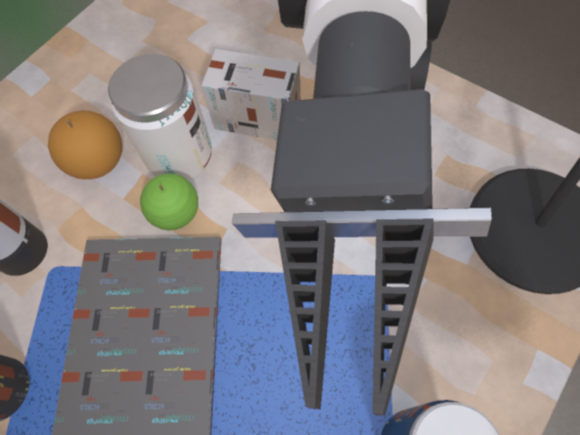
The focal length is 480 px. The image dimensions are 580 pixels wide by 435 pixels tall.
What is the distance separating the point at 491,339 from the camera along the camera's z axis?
0.49 metres

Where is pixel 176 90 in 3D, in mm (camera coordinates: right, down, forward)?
(-110, -124, 468)

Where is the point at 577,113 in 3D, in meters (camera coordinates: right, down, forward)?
(1.010, -0.364, 1.692)

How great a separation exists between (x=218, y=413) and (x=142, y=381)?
0.08 metres

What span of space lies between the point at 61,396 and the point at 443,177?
471 millimetres

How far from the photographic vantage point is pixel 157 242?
53.5 cm

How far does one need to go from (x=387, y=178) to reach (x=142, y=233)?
0.41 m

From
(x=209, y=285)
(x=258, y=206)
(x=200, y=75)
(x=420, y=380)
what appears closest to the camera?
(x=420, y=380)

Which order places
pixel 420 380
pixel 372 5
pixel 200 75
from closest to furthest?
pixel 372 5
pixel 420 380
pixel 200 75

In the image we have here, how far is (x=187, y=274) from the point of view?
519 mm

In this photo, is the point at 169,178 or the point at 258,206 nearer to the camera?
the point at 169,178

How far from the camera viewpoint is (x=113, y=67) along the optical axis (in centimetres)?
65.5

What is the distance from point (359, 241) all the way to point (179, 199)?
20.1 centimetres

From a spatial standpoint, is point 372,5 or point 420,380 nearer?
point 372,5

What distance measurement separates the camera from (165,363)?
0.48 m

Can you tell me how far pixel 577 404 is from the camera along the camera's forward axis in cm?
130.5

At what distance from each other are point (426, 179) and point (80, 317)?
428 mm

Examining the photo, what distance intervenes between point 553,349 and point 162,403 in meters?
0.39

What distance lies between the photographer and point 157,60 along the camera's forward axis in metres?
0.48

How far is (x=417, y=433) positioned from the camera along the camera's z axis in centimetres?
32.3

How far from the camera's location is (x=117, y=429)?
457mm

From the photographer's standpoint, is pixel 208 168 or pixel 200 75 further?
pixel 200 75

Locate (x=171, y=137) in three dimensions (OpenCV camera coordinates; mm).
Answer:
(-121, -82, 494)
